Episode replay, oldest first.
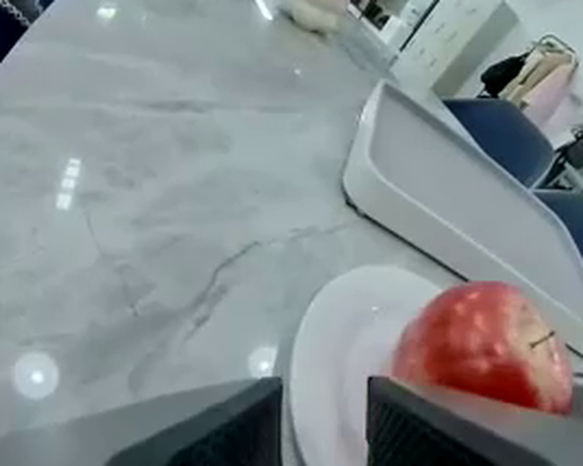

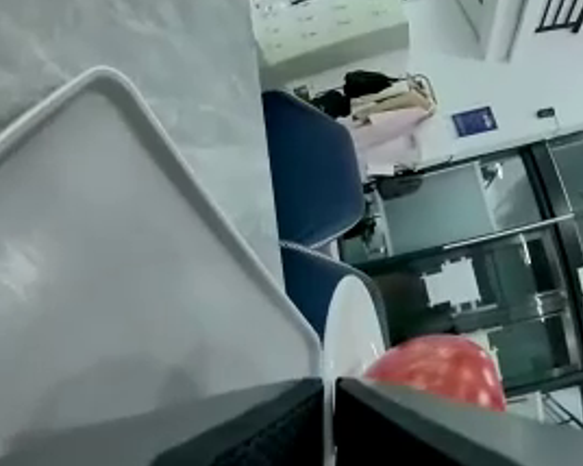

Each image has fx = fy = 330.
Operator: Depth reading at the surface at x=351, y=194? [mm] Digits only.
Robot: 771
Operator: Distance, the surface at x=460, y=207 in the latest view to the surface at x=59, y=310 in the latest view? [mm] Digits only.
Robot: 3752
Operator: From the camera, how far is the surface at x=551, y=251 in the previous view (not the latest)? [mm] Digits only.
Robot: 377
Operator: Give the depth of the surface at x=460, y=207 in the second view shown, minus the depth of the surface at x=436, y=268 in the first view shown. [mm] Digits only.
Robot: 3087
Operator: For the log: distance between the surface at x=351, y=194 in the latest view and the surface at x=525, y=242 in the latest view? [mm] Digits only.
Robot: 3229
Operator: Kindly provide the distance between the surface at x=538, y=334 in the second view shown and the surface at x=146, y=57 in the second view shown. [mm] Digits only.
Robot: 3912
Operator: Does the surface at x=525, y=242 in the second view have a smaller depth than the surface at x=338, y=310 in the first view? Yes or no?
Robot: No
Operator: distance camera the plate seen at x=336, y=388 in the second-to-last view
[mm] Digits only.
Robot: 145
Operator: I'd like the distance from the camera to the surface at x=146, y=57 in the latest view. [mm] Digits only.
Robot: 265
